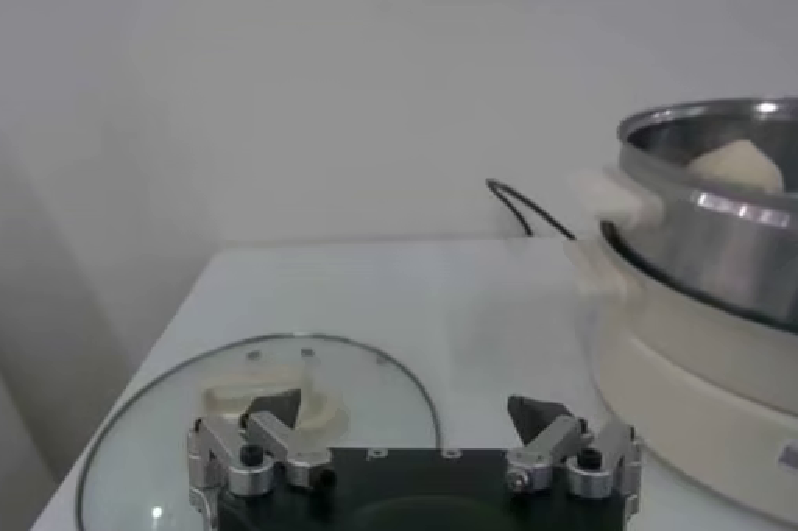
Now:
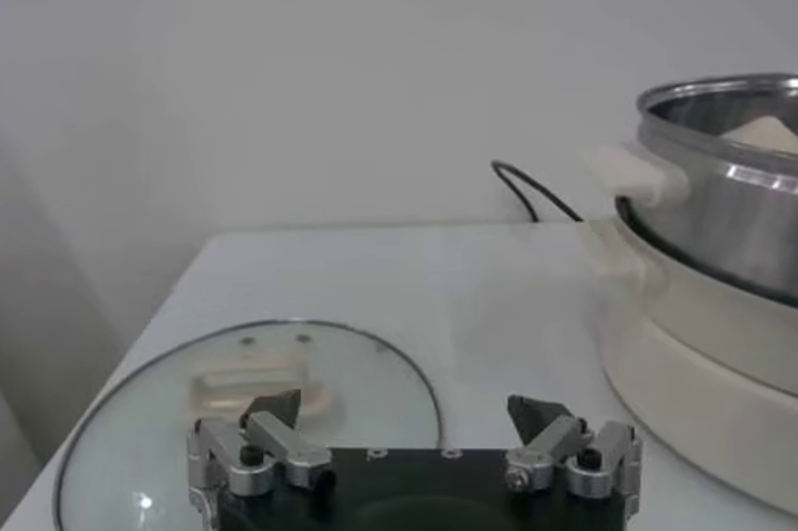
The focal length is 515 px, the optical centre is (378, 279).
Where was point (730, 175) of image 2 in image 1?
[700, 202]
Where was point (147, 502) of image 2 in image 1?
[158, 510]
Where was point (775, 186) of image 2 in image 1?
[741, 214]
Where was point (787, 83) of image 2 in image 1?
[758, 107]
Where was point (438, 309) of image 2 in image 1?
[436, 321]
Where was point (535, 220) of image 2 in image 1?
[528, 233]
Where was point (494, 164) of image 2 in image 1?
[489, 182]
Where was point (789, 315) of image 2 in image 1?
[755, 331]
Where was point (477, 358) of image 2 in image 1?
[473, 370]
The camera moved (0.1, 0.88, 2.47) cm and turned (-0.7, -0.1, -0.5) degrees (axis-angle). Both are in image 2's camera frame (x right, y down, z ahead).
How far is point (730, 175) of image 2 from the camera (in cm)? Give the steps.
Same point in image 1: (700, 202)
Lens distortion: small
Corrected for the turn = (700, 202) rotated by (0.7, 0.1, 0.5) degrees = (703, 198)
Shift in x = 703 − 730 = -27 px
Pixels from centre = 703 − 378 = 325 px
Depth = (focal length × move right − pixels from centre × move ahead) ÷ shift = (515 × 0.1 − 325 × 2.47) ÷ (-27) = (51.5 − 802.75) ÷ (-27) = -751.25 ÷ (-27) = 27.8 cm
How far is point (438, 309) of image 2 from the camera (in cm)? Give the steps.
Same point in image 1: (436, 321)
Lens distortion: small
Corrected for the turn = (436, 321) rotated by (0.7, 0.1, 0.5) degrees = (437, 315)
Shift in y = 315 − 309 = 6 px, too small to triangulate
Depth by eye ≈ 53.7 cm
